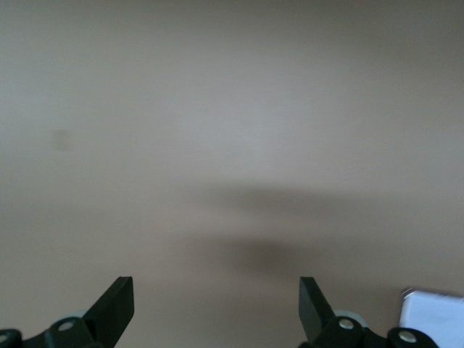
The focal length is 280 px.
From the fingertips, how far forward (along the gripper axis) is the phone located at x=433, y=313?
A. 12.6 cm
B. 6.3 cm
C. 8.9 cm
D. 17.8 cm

D. 17.8 cm

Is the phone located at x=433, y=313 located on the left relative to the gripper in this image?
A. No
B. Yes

A. No

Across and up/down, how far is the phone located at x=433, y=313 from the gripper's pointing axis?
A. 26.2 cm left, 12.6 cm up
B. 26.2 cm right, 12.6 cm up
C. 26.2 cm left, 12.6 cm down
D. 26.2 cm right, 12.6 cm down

D. 26.2 cm right, 12.6 cm down

